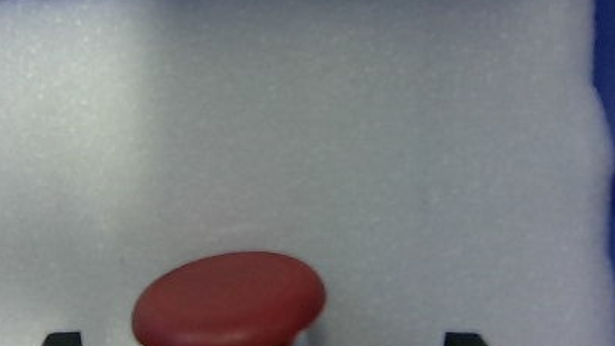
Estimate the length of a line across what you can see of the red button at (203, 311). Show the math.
Actual size ≈ 3.5 cm
Endpoints: (135, 311), (319, 311)
Size in the image = 319 − 135 = 184 px
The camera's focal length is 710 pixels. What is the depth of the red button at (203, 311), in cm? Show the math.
Distance = focal length × actual size ÷ size in the image = 710 × 3.5 ÷ 184 = 13.5 cm
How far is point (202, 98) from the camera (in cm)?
15.6
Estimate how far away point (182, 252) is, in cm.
16.0
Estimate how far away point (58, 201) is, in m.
0.158
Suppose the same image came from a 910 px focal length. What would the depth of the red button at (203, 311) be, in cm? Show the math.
Distance = focal length × actual size ÷ size in the image = 910 × 3.5 ÷ 184 = 17.3 cm
